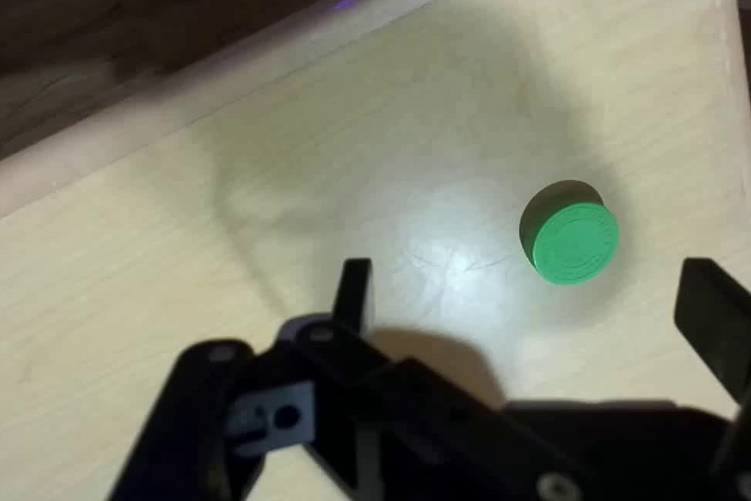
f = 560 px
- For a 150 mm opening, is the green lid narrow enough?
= yep
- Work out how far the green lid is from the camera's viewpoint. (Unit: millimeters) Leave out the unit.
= 423
